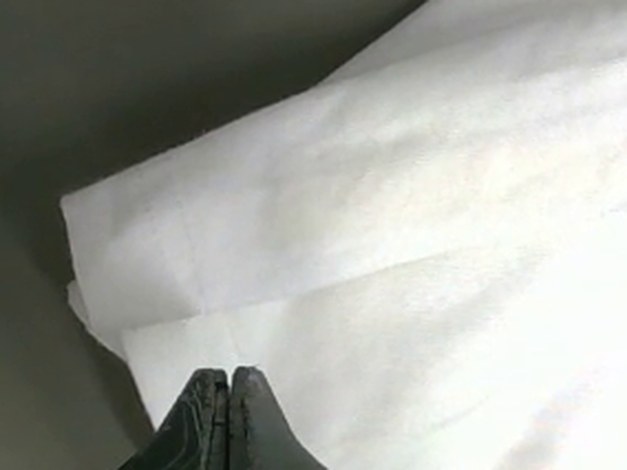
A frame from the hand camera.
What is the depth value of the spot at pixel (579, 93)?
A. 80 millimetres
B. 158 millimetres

B

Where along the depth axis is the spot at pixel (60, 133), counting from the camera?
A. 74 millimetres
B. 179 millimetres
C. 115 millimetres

B

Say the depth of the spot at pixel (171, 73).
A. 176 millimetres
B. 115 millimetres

A

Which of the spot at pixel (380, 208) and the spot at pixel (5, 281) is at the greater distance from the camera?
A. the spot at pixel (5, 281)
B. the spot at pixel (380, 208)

A

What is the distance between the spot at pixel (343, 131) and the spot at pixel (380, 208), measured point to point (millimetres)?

16 millimetres

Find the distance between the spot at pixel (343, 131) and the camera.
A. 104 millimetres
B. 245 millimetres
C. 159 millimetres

C

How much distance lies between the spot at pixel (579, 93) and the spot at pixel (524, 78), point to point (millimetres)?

10 millimetres

